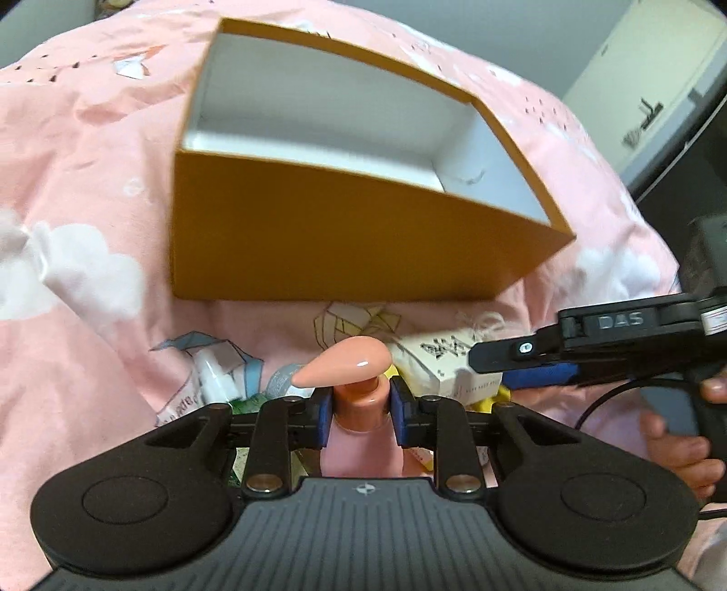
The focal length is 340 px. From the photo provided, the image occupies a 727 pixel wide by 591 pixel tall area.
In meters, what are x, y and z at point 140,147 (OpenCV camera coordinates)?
(-0.177, -0.123, 0.205)

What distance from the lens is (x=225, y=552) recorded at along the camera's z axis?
0.040m

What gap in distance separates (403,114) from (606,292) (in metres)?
0.301

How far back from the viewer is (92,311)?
5.60 inches

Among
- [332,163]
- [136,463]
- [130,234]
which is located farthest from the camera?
[332,163]

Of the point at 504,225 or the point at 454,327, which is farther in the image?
the point at 454,327

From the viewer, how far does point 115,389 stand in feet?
0.405

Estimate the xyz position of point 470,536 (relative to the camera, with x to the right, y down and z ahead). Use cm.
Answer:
(1.8, 4.0, 4.6)

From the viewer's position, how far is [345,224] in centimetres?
17.1

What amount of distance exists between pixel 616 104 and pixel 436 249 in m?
2.622

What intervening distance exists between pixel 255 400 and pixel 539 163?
1.376 feet

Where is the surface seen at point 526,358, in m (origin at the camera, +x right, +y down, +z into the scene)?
(0.083, 0.028, 0.159)

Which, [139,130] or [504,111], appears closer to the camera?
[139,130]

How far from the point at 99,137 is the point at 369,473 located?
0.328 meters

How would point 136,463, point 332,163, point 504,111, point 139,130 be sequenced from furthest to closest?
point 504,111 > point 332,163 > point 139,130 > point 136,463

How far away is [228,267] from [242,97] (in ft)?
0.698

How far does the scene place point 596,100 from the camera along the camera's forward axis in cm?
174.5

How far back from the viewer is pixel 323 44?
9.66 inches

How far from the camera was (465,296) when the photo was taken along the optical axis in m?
0.298

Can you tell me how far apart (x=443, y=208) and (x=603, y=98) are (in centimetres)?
271.6

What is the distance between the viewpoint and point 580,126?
0.960 metres

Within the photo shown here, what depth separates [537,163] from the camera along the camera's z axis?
373mm

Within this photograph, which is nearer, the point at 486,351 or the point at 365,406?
the point at 365,406
